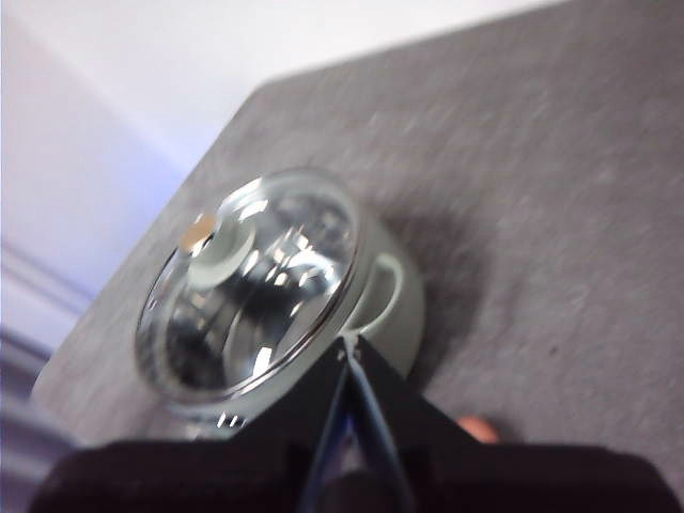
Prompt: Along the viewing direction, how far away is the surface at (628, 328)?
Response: 35.8 centimetres

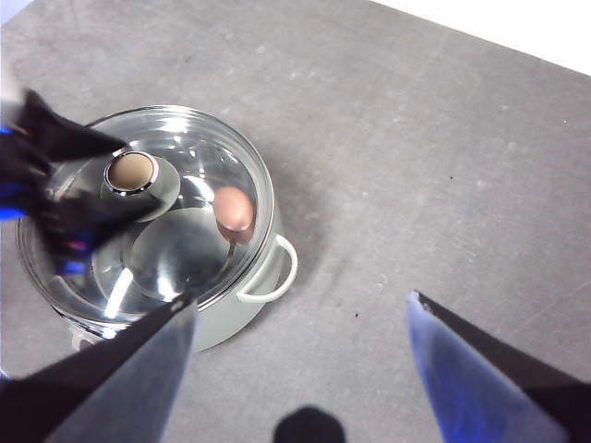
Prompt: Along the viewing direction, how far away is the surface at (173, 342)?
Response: 10.7 centimetres

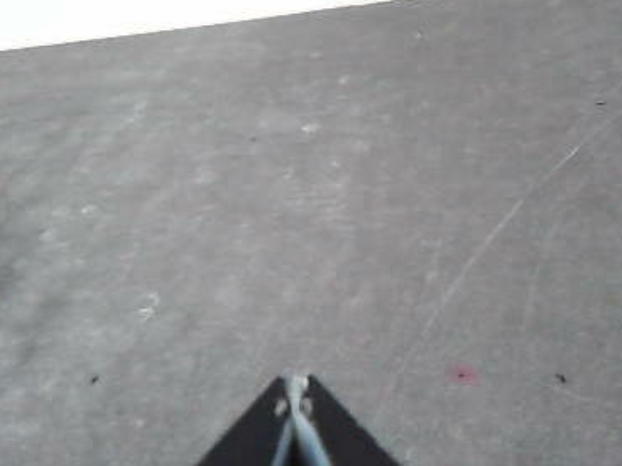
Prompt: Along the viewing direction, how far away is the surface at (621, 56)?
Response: 53.4 centimetres

